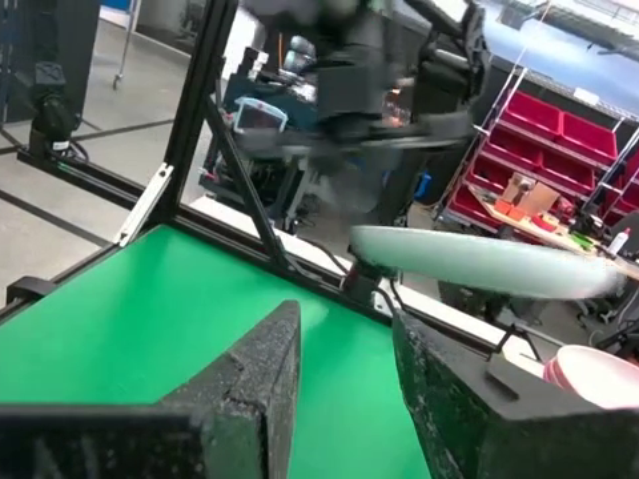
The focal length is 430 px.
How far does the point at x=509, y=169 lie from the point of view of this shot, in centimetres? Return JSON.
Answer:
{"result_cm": 355.5}
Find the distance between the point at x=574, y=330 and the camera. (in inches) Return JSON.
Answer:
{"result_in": 123.6}
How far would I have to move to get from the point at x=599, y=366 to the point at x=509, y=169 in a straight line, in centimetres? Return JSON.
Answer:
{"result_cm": 349.0}
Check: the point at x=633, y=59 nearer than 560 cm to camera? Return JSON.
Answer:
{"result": true}
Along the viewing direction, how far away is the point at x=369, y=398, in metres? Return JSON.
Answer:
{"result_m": 0.521}
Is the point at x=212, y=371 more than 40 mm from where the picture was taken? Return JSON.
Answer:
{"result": true}
